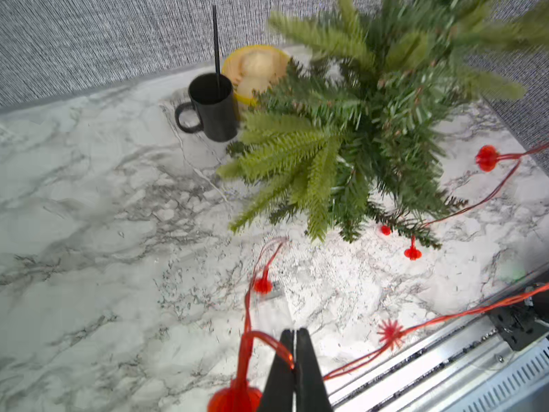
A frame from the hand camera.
nearest to cam (the spot at [286, 243]|the spot at [450, 32]) = spot at [450, 32]
distance camera to the spot at [431, 281] (centimeters) = 40.4
point-to-point distance the spot at [431, 281]–the spot at [273, 247] (centimeters) = 29.6
the spot at [546, 193] camera range (centimeters) = 47.4
real distance the spot at [195, 355] to the spot at [286, 243] (centimeters) = 21.9
distance from camera to the spot at [195, 355] (centimeters) = 36.2
